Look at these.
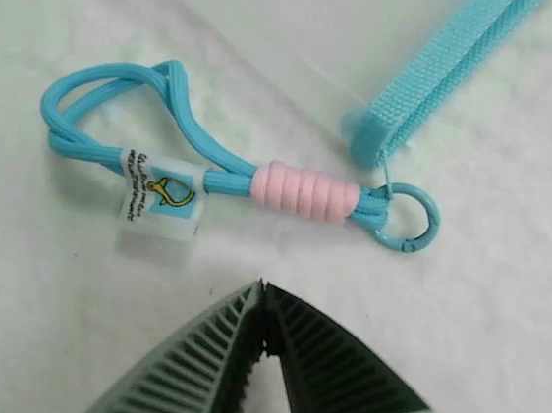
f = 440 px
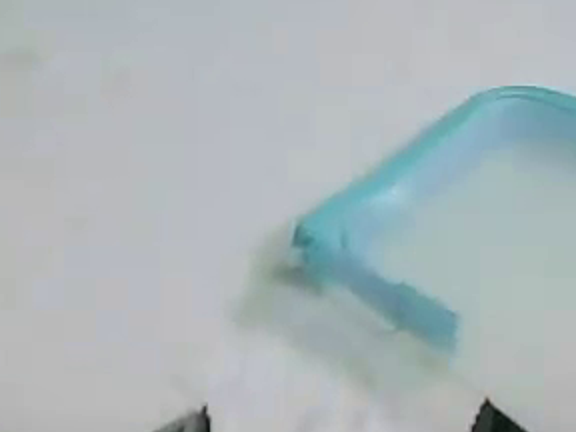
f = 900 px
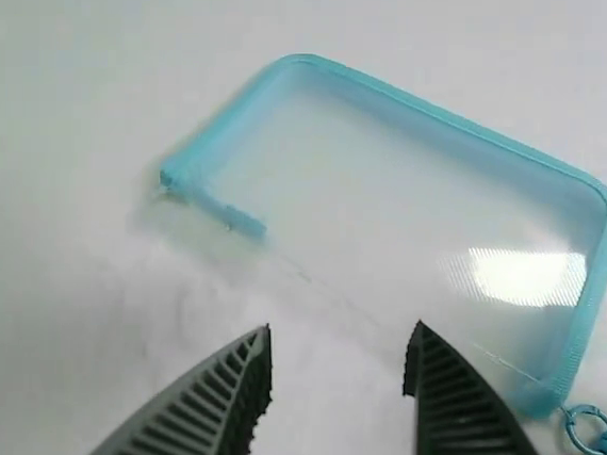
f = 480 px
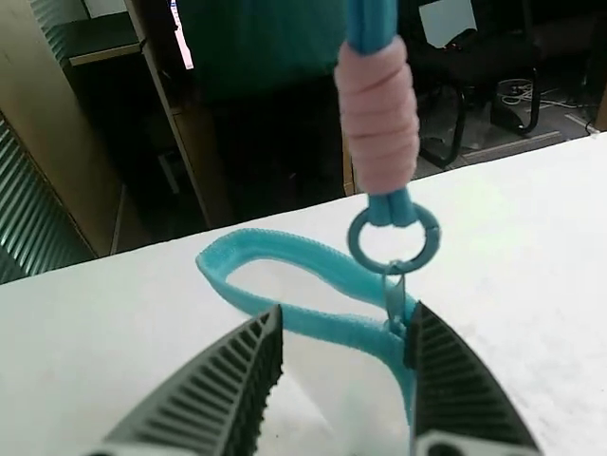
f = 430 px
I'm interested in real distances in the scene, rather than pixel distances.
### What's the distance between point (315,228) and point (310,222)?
About 1.3 cm.

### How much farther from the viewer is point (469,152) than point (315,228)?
About 135.4 cm.

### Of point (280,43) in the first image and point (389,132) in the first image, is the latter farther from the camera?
No.

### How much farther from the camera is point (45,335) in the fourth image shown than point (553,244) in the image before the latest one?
19.6 cm.

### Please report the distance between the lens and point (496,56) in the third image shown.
About 30.2 cm.

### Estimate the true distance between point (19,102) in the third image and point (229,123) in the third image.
About 13.2 cm.

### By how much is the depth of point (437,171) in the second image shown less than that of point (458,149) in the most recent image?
146.6 cm.

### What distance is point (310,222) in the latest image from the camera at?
About 47.7 cm.

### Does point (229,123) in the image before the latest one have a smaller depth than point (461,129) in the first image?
No.

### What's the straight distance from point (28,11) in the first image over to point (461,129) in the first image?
About 19.9 cm.

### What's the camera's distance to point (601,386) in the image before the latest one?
About 22.9 cm.

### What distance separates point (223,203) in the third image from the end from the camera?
About 34.3 cm.

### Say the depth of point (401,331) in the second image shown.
About 29.6 cm.

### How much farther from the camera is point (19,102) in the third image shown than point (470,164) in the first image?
12.5 cm.

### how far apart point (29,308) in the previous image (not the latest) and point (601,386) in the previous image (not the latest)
About 28.6 cm.

